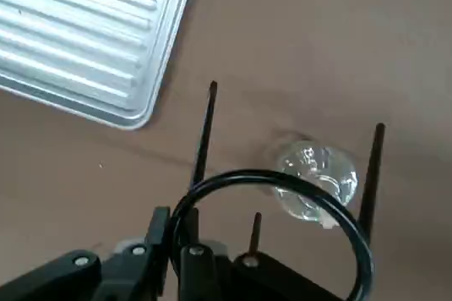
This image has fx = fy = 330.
Q1. how to center the jaws on the ridged silver tray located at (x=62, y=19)? left or right, up or down, how much
Tell me briefly.
A1. Shift it 12.7 centimetres to the left and 12.8 centimetres up.

Q2. Estimate how much forward motion is left before the fingertips draw level with the ridged silver tray. Tell me briefly.
A2. Still 18.7 centimetres.

